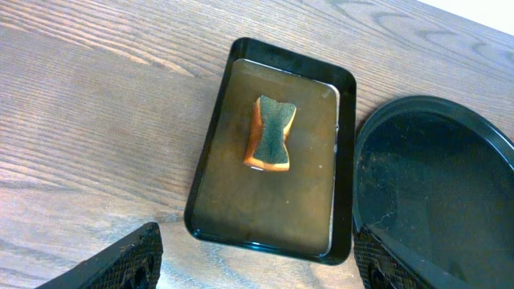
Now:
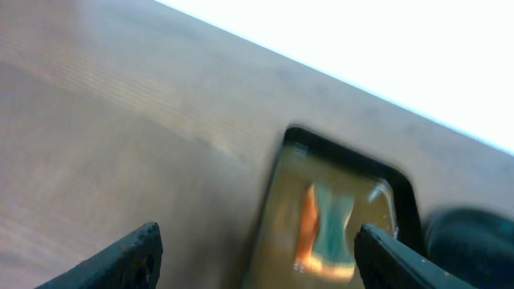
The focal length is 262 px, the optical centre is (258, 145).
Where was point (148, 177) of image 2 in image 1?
[113, 107]
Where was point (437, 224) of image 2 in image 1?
[375, 116]
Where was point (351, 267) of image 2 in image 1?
[287, 160]
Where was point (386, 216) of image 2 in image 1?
[330, 113]
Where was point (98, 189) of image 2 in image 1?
[73, 124]
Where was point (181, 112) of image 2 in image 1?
[131, 37]
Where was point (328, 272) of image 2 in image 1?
[269, 165]
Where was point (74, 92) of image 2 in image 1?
[18, 31]
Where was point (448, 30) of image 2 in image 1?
out of view
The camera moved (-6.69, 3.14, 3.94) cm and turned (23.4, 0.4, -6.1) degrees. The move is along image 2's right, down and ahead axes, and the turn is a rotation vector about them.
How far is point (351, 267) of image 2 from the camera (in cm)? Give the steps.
In image 1: (287, 160)
Lens distortion: small
Corrected for the turn = (287, 160) rotated by (-23.4, -0.4, 6.1) degrees = (280, 280)
Shift in x = 280 - 351 = -71 px
Pixels from centre = 280 - 258 = 22 px
Depth = (focal length * move right - pixels from centre * move ahead) / shift = (262 * (-6.69) - 22 * 3.94) / (-71) = (-1752.78 - 86.68) / (-71) = -1839.46 / (-71) = 25.9 cm
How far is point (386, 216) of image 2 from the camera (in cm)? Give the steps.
In image 1: (330, 113)
Lens distortion: small
Corrected for the turn = (330, 113) rotated by (-23.4, -0.4, 6.1) degrees = (328, 230)
Shift in x = 328 - 386 = -58 px
Pixels from centre = 328 - 258 = 70 px
Depth = (focal length * move right - pixels from centre * move ahead) / shift = (262 * (-6.69) - 70 * 3.94) / (-58) = (-1752.78 - 275.8) / (-58) = -2028.58 / (-58) = 35.0 cm
